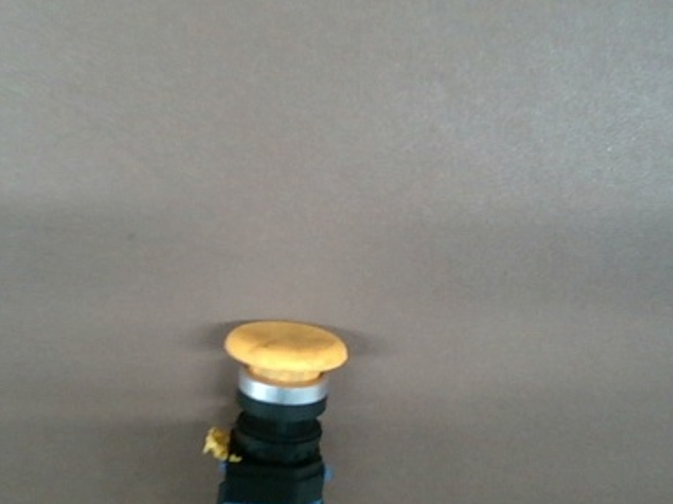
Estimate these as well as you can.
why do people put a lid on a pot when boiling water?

a lid traps the heat so the water boils faster.

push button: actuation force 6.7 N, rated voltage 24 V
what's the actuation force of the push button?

6.7 N

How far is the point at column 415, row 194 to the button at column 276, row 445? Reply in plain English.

Straight-line distance, the point at column 415, row 194 to the button at column 276, row 445: 9.4 cm.

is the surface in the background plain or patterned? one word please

plain

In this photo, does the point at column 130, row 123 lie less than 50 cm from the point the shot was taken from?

yes

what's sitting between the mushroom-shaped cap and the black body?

a shiny silver ring is between the cap and the black body.

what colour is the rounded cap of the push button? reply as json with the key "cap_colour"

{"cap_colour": "yellow"}

